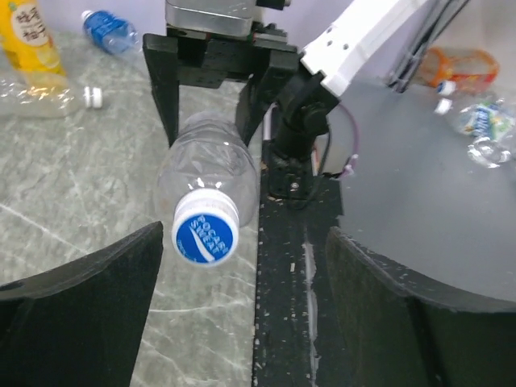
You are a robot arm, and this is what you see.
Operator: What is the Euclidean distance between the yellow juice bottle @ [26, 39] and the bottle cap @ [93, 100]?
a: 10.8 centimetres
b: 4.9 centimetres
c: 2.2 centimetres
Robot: a: 10.8 centimetres
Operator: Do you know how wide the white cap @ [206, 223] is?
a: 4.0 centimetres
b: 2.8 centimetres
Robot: b: 2.8 centimetres
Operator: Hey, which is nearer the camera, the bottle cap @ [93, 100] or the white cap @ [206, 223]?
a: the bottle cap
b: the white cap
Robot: b: the white cap
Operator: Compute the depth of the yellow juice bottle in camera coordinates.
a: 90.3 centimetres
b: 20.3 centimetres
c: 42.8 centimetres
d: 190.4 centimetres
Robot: c: 42.8 centimetres
